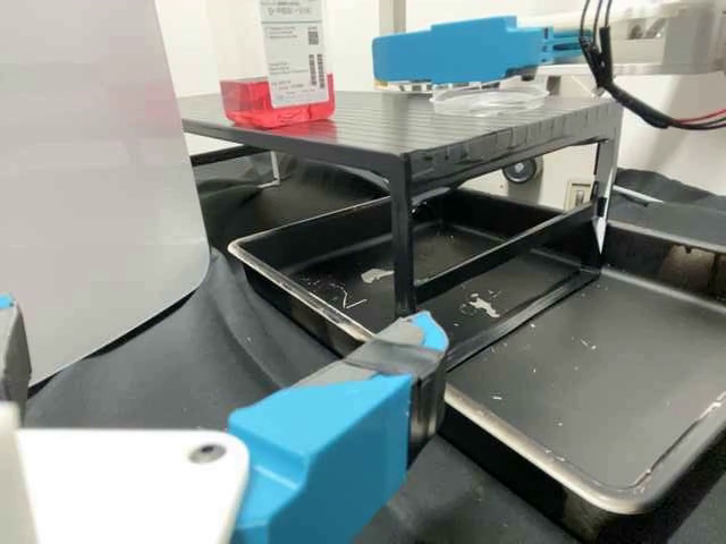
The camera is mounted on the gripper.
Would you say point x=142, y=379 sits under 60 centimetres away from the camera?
Yes.
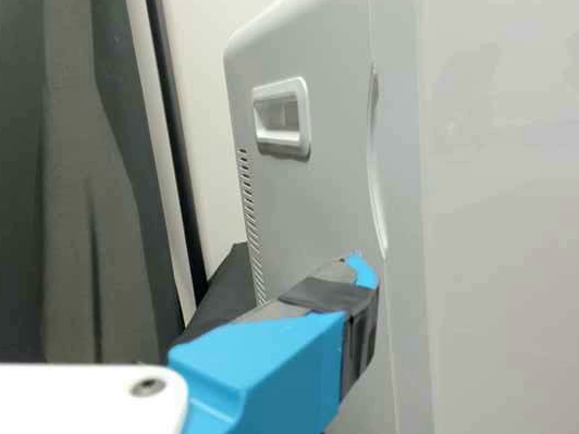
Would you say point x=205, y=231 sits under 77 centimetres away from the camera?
No.
